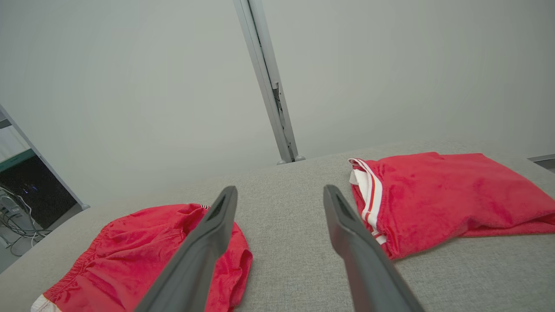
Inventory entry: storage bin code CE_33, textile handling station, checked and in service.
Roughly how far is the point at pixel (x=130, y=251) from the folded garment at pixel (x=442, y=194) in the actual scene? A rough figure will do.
41 centimeters

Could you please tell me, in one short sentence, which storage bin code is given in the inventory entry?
The storage bin code is CE_33.

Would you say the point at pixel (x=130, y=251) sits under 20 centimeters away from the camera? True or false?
False

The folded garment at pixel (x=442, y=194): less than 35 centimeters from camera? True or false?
True

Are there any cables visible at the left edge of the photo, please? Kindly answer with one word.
Yes

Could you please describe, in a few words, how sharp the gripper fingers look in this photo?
Blurry and out of focus

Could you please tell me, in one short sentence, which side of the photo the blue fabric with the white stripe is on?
The fabric with the white stripe is on the right side, but it is red rather than blue.

